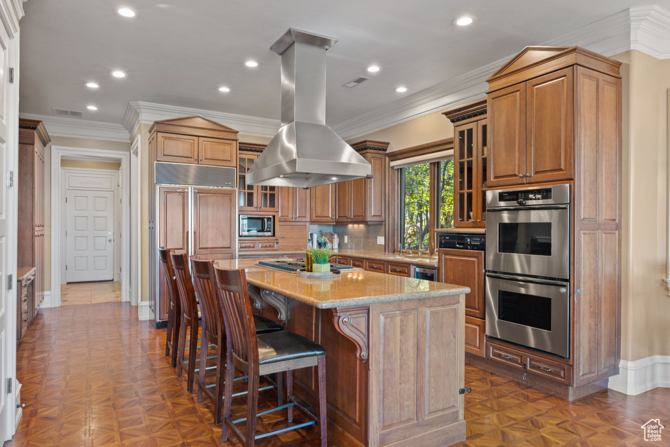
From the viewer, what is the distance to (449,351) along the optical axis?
8.10 ft

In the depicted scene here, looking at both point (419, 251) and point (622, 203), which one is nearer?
point (622, 203)

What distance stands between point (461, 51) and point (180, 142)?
3.52m

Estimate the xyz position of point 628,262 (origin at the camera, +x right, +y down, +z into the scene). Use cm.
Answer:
(221, 29, 322)

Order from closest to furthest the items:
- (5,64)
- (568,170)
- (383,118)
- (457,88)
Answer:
(5,64) → (568,170) → (457,88) → (383,118)

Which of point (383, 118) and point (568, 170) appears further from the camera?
point (383, 118)

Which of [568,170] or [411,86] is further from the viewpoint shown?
[411,86]

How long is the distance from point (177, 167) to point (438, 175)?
3.25m

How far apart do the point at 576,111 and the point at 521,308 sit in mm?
1502

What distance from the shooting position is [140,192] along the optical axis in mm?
5883

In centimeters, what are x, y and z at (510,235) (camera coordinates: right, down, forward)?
(140, 10, 341)

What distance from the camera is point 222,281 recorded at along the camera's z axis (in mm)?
2240

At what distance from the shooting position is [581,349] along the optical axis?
302cm

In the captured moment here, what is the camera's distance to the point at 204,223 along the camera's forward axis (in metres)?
5.53

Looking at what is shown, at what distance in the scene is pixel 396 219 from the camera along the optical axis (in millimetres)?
5863

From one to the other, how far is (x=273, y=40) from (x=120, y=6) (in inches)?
46.4

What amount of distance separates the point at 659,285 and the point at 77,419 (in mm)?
4310

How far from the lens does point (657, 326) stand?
11.1ft

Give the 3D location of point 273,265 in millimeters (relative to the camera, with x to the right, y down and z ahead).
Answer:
(-520, 356, 3629)

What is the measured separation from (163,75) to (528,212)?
12.6 ft

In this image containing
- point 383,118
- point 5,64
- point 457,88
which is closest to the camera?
point 5,64

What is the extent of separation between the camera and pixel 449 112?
4.36 m

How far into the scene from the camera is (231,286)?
7.10ft
